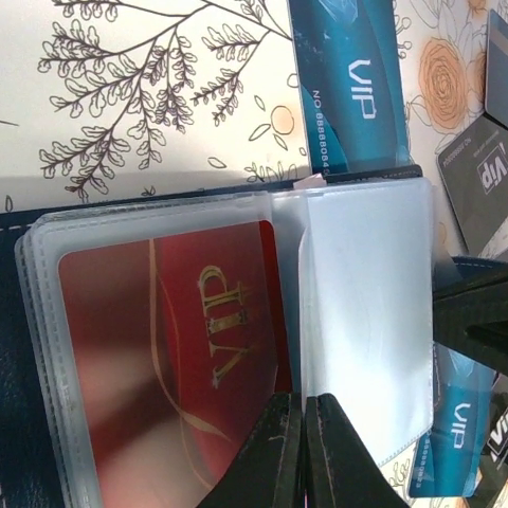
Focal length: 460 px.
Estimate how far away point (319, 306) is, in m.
0.131
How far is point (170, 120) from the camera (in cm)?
11.5
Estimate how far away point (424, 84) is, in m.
0.188
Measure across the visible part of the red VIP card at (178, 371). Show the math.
Physical size ≈ 4.9 cm
Endpoints: (80, 388), (276, 355)
Apparent size = √((276 - 80)² + (388 - 355)²) = 199 px
